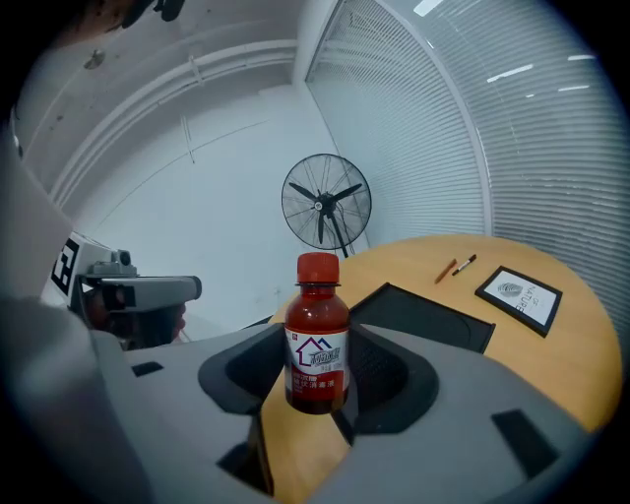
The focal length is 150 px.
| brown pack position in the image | Not in this picture. |
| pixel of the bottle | 317,339 |
